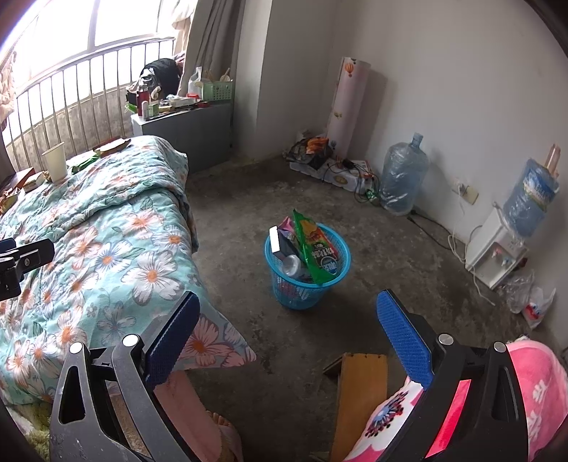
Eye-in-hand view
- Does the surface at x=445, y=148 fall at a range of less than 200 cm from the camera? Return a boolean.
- True
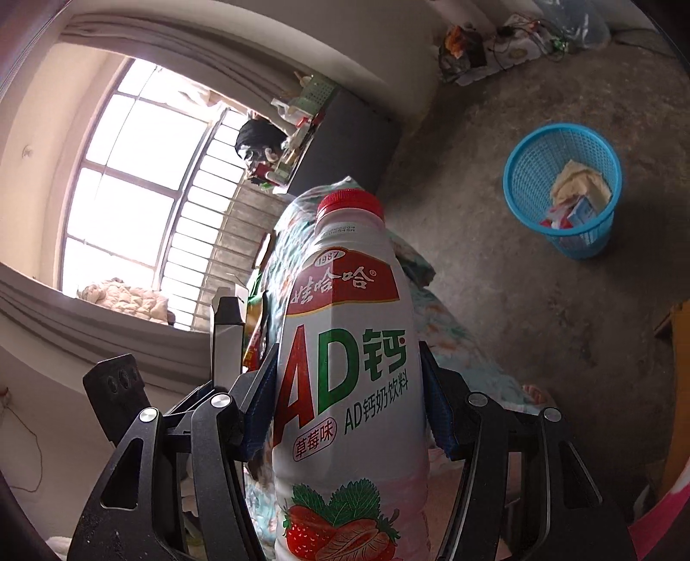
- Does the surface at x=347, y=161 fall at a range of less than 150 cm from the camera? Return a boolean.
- True
